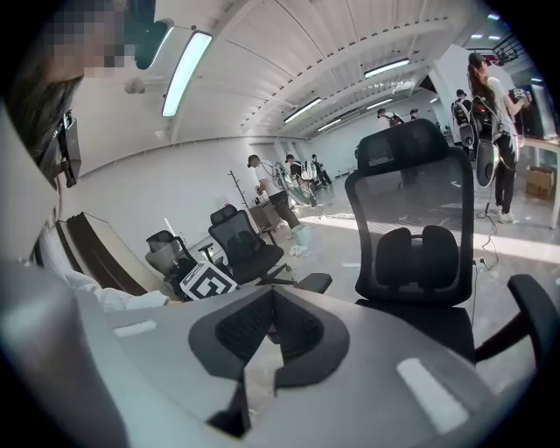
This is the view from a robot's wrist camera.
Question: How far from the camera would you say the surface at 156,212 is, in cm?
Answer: 188.7 centimetres.

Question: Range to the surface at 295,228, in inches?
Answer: 85.7 inches.

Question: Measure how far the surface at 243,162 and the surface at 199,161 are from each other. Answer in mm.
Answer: 1221 millimetres.

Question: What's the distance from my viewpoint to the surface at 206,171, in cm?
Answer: 267.8 centimetres.

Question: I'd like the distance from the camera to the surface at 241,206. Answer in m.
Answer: 3.114 metres.

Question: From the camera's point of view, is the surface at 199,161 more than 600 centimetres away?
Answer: No.

